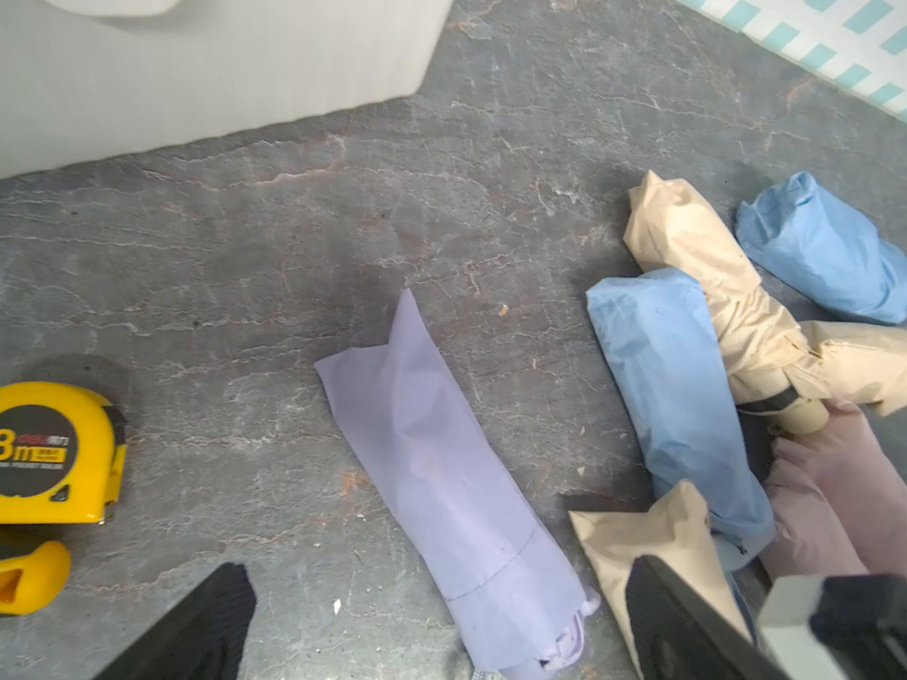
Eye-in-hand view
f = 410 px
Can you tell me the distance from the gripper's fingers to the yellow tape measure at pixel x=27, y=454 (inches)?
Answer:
Roughly 7.0in.
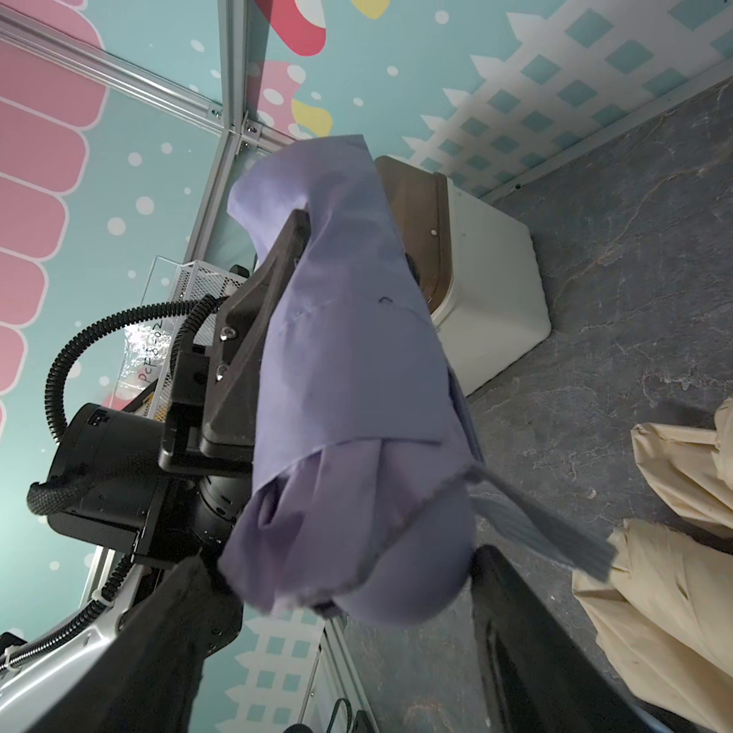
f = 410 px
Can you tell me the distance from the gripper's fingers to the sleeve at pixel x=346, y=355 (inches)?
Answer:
Roughly 2.0in.
